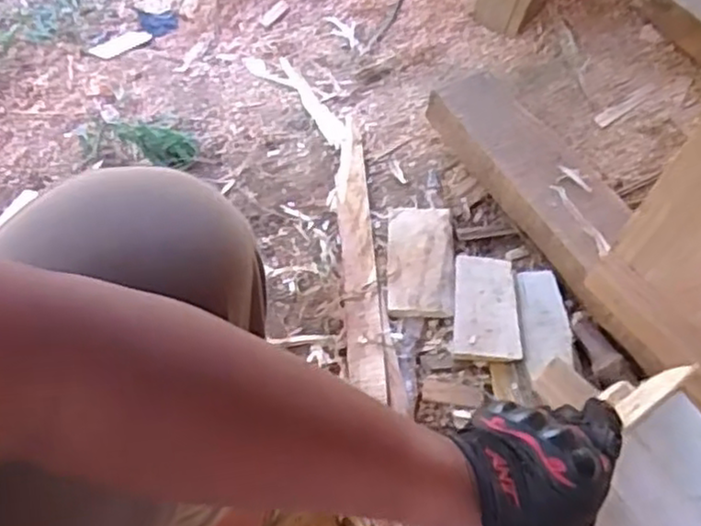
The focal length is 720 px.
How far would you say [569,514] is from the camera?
17.19 inches

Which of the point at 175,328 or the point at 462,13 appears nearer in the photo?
the point at 175,328

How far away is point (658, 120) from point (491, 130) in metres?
0.318

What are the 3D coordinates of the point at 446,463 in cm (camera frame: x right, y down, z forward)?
(5.1, 10.7, 39.4)

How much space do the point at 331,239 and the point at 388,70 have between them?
47.3 centimetres

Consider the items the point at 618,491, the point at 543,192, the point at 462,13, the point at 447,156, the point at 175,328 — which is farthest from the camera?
the point at 462,13

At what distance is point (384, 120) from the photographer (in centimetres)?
121.5

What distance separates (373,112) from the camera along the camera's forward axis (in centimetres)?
123.7

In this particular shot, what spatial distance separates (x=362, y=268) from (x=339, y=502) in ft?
2.101

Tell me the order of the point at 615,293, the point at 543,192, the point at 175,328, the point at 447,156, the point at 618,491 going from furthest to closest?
the point at 447,156, the point at 543,192, the point at 615,293, the point at 618,491, the point at 175,328

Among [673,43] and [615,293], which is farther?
[673,43]

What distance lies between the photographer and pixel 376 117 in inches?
48.29

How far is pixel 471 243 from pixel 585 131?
1.015 ft

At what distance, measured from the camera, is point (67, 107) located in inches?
49.96

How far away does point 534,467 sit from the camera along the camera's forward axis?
17.41 inches

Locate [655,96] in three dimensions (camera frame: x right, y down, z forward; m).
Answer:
(0.502, -0.276, 1.215)

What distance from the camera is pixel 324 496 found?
373 millimetres

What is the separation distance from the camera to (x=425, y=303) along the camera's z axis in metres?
0.972

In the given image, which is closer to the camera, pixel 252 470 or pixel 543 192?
pixel 252 470

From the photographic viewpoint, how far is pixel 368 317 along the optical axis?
96.3 centimetres

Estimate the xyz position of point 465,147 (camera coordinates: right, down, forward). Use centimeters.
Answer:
(16.8, -17.0, 106.8)

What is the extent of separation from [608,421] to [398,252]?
542mm

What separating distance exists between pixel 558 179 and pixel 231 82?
691 millimetres
